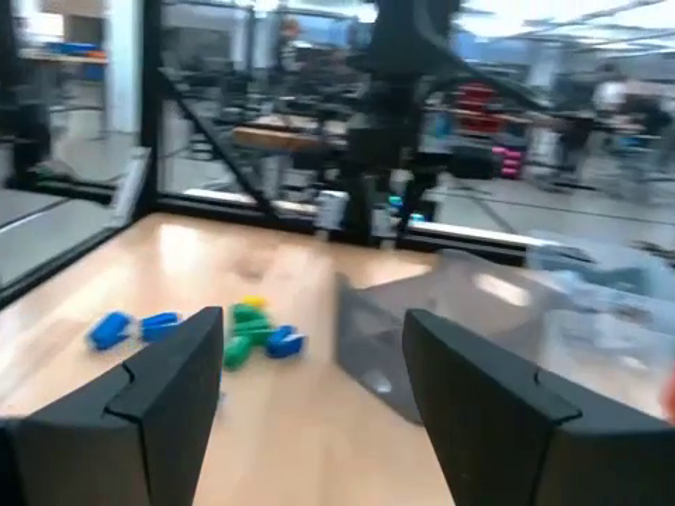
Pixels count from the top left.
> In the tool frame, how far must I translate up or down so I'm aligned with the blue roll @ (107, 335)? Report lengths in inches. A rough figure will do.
The gripper should go 6 in down.
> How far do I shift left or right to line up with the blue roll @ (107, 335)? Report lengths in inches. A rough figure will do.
6 in left, more or less.
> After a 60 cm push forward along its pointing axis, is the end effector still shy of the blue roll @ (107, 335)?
no
